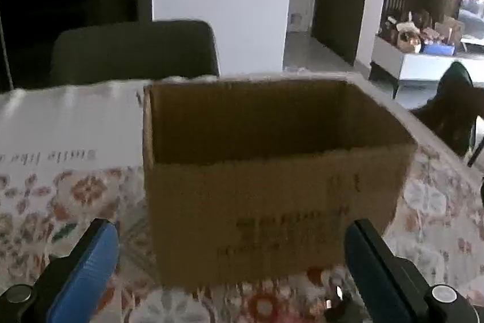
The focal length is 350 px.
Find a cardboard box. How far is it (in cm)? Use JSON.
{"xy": [258, 174], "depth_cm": 24.7}
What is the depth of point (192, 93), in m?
0.36
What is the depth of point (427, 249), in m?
0.36
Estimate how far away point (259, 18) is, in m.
1.49
